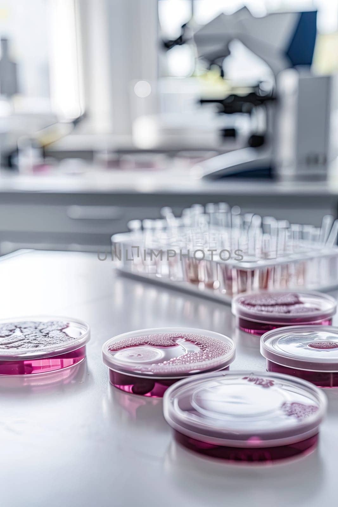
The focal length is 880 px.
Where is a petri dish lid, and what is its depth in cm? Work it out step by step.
Position in the image: (245, 409)
Edges: (163, 406), (324, 410)
Size in the image = sqrt((324 - 163)**2 + (410 - 406)**2) = 161 px
Real size ~ 9.2 cm
Depth = focal length * real size / size in the image = 880 * 9.2 / 161 = 50.3 cm
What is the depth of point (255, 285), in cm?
67.3
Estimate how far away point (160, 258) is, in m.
0.723
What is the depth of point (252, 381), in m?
0.522
